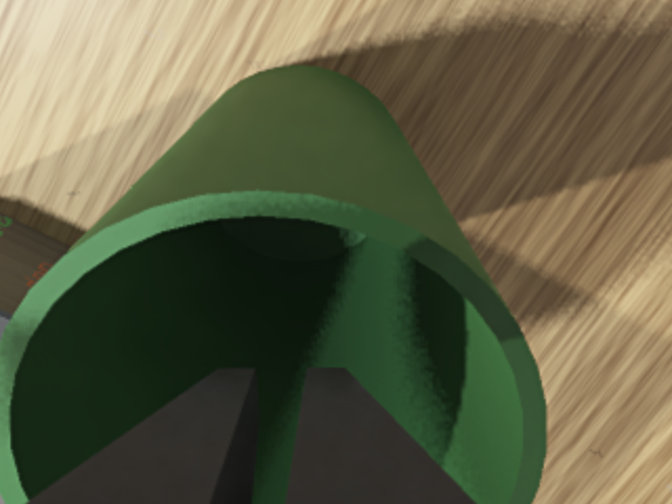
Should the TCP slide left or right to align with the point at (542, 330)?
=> I'd say right.
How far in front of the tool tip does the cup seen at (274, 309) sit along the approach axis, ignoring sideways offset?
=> Looks like 75 millimeters.
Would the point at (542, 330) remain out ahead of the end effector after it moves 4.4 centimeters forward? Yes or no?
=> yes
